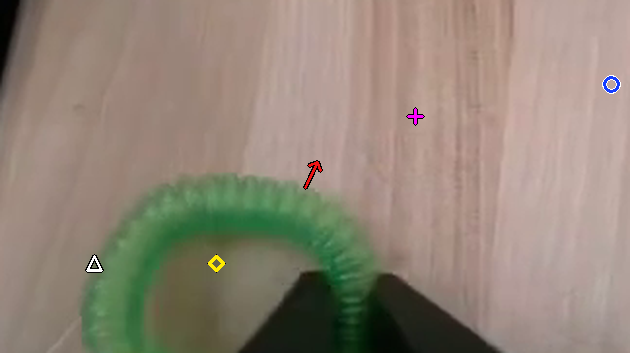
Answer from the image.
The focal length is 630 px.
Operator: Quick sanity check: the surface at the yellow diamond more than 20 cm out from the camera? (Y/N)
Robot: N
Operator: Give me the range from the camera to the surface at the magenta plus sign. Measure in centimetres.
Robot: 10.3
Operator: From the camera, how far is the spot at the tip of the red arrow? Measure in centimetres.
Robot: 10.0
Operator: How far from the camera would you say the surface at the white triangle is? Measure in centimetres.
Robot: 9.7
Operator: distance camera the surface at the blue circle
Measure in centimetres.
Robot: 10.6
